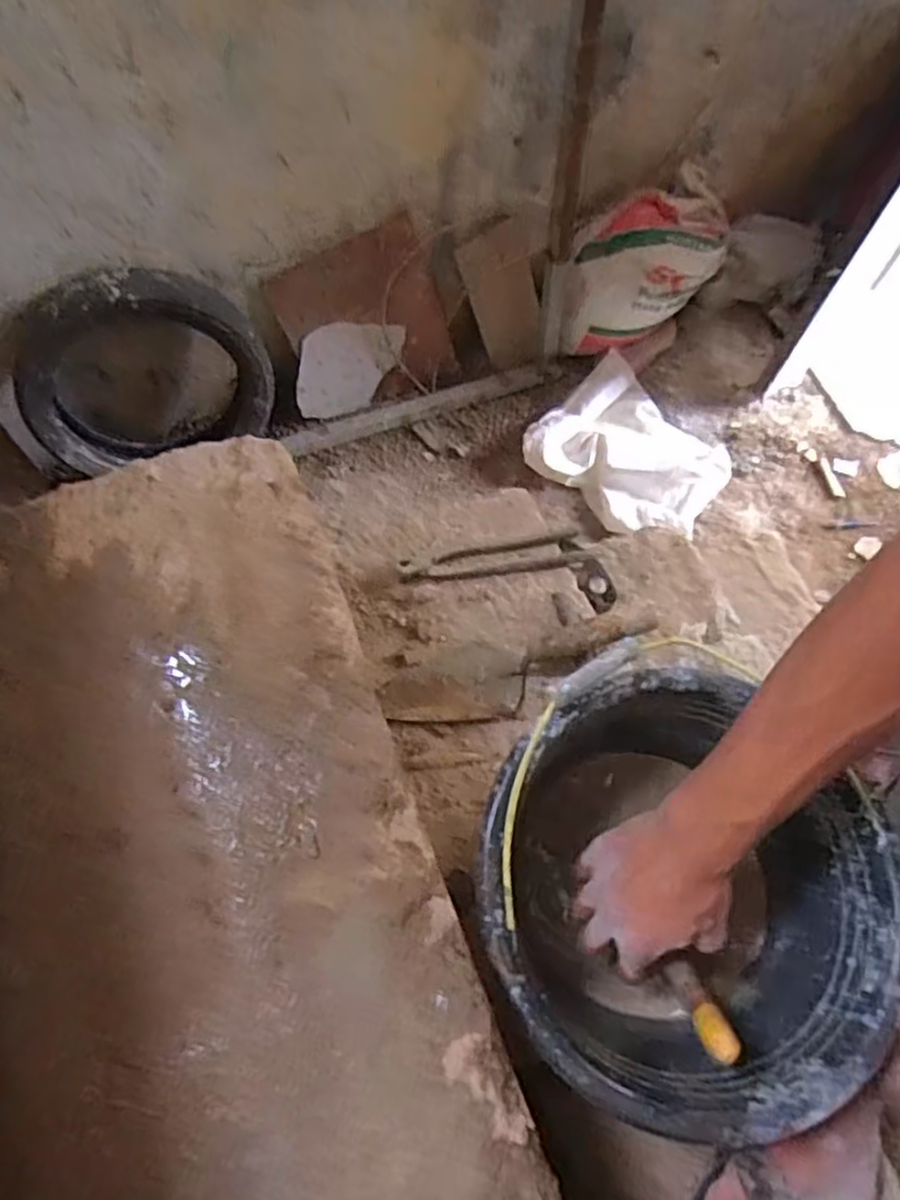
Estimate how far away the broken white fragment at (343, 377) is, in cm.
170.2
